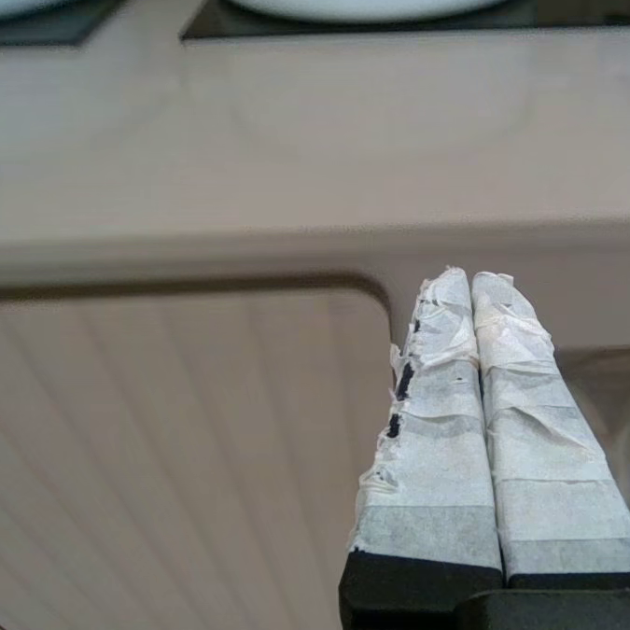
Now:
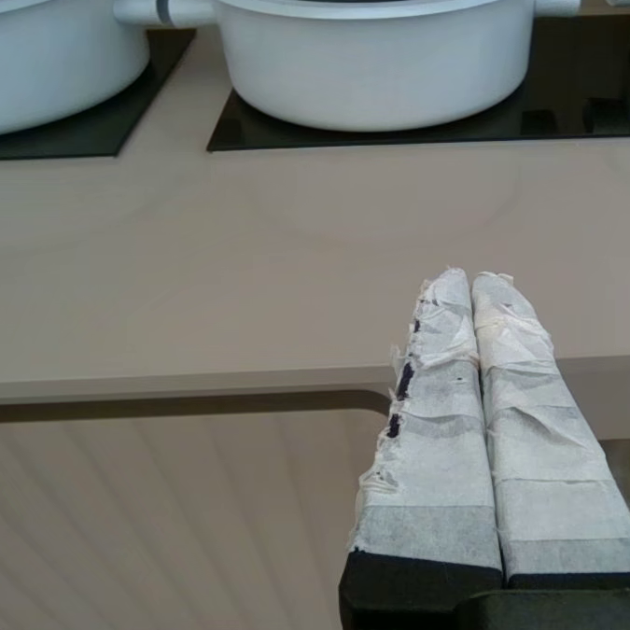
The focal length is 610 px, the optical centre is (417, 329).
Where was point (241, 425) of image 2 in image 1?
[206, 308]
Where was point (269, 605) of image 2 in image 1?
[249, 555]
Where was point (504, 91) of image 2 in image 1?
out of view
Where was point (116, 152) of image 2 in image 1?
[78, 41]
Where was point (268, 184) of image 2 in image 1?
[248, 68]
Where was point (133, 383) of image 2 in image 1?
[73, 246]
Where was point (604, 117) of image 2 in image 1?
[625, 12]
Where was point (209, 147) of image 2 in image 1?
[184, 35]
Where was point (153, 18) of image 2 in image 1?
out of view
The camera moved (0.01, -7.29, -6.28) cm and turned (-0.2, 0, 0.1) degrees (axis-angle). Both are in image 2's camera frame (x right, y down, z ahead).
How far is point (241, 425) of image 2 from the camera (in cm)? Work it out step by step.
Same point in image 1: (206, 308)
Lens distortion: small
Corrected for the turn = (206, 308) rotated by (0.2, 0, -0.1) degrees = (206, 306)
Disparity in y = 306 − 425 = -119 px
Pixels from centre = 306 − 329 = -23 px
Depth = (focal length × move down − pixels from centre × move ahead) ÷ disparity = (610 × (-7.29) − (-23) × (-6.28)) ÷ (-119) = (-4446.9 − 144.44) ÷ (-119) = -4591.34 ÷ (-119) = 38.6 cm
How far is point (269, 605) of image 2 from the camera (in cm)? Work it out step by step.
Same point in image 1: (249, 555)
Lens distortion: small
Corrected for the turn = (249, 555) rotated by (0.2, 0, -0.1) degrees = (250, 553)
Disparity in y = 553 − 605 = -52 px
Pixels from centre = 553 − 329 = 224 px
Depth = (focal length × move down − pixels from centre × move ahead) ÷ disparity = (610 × (-7.29) − 224 × (-6.28)) ÷ (-52) = (-4446.9 − (-1406.72)) ÷ (-52) = -3040.18 ÷ (-52) = 58.5 cm
